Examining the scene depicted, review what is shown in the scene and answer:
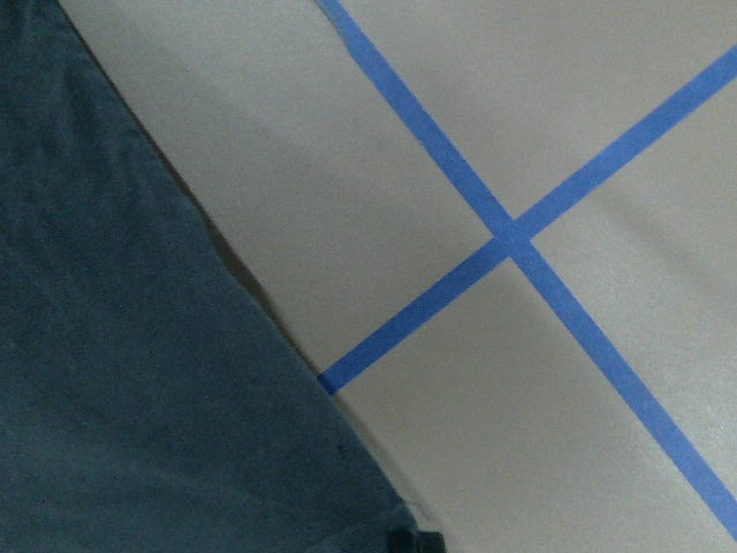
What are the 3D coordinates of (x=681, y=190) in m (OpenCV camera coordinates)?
(0.123, -0.033, 0.211)

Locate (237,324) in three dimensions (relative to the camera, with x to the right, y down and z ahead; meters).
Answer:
(-0.054, 0.020, 0.218)

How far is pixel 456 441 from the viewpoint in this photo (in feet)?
0.72

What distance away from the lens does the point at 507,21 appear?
0.21 m

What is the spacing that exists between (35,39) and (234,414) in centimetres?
18.1

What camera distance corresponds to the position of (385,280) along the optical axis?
0.22m

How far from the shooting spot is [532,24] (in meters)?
0.21

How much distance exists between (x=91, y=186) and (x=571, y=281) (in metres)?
0.20

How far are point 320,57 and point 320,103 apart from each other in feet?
0.06

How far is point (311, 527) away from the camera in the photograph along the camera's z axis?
20.4 cm

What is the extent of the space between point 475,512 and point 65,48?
0.859ft

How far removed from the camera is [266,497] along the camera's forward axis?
20.9 cm

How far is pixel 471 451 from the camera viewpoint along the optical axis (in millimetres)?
221

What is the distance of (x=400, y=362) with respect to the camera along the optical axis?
222mm

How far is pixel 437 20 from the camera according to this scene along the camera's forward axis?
8.56 inches

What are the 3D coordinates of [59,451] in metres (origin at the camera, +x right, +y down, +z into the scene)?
(-0.128, 0.073, 0.219)

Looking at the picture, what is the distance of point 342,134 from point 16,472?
195 millimetres

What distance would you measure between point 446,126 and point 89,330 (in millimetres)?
170
